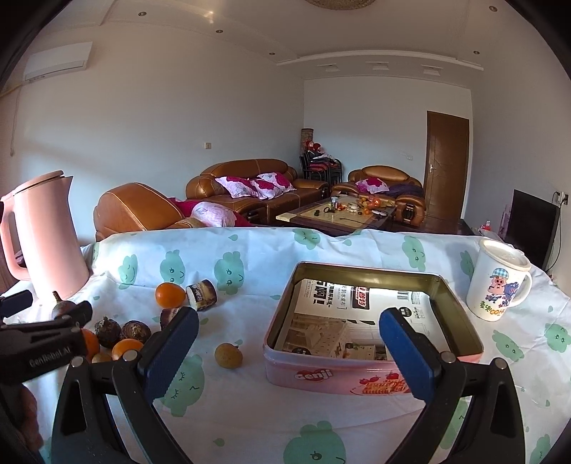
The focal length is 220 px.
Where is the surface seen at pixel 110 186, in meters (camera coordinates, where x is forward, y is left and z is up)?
(1.612, 1.780, 0.603)

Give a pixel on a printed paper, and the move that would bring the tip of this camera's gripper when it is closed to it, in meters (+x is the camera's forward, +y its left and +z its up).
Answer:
(357, 314), offset (0.120, -0.084, -0.047)

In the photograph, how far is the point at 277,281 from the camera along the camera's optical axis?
300 mm

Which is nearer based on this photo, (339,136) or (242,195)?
(242,195)

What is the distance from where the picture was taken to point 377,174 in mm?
3542

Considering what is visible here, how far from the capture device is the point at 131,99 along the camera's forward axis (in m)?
1.463

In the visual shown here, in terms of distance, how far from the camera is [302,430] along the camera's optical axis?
12.2 cm

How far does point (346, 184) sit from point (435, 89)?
2844 mm

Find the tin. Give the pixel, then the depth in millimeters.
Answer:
[318, 378], 149 millimeters

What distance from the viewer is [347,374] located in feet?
0.463

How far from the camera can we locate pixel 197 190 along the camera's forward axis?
2333 millimetres

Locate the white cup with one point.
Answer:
[500, 286]

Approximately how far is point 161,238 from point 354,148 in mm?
4392

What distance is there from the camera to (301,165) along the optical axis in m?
4.273

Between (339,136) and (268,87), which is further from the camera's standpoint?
(339,136)

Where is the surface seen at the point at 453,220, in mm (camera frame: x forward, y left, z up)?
(3423, -3289, 502)

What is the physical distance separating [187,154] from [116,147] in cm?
93.7

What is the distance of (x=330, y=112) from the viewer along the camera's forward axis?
154.27 inches

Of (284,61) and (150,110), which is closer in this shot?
(150,110)

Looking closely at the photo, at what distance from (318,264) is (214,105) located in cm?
306.6
